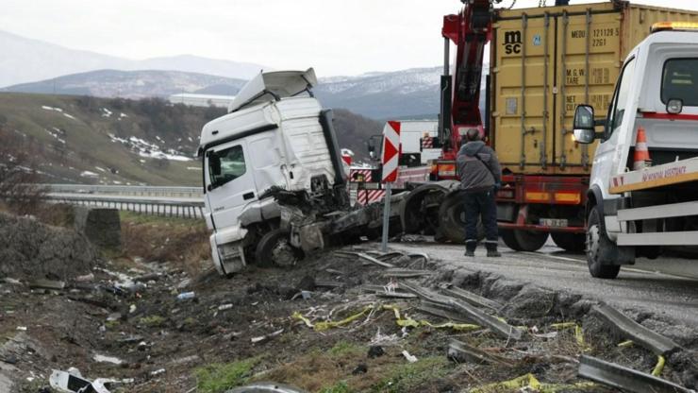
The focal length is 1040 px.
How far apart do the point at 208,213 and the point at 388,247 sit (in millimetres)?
4415

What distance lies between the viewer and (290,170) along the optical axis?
17.7 metres

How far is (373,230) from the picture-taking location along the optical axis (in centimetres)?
1798

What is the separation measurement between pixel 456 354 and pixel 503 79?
9811 mm

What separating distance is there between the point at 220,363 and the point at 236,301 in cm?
440

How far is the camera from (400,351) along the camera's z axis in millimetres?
7836

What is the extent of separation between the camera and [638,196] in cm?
915

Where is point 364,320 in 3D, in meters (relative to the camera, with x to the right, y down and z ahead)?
(0.14, 1.15, 9.64)

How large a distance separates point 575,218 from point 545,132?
1415 mm

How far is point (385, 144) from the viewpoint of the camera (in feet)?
48.3

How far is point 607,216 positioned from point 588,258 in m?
1.12

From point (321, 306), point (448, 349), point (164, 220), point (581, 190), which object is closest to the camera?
point (448, 349)

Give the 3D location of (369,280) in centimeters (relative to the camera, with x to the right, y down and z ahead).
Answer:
(25, 103, 1275)

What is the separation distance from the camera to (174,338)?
13641mm

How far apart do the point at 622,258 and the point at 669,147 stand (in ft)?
3.68

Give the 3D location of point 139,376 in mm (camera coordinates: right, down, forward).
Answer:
(-2247, 1924, 11094)

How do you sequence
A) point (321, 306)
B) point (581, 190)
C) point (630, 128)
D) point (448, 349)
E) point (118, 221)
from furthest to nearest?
point (118, 221)
point (581, 190)
point (321, 306)
point (630, 128)
point (448, 349)

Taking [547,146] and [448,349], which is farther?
[547,146]

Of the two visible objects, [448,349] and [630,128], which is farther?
[630,128]

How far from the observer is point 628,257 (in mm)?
9672

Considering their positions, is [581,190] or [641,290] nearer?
[641,290]

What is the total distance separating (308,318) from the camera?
424 inches

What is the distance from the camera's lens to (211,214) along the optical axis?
731 inches
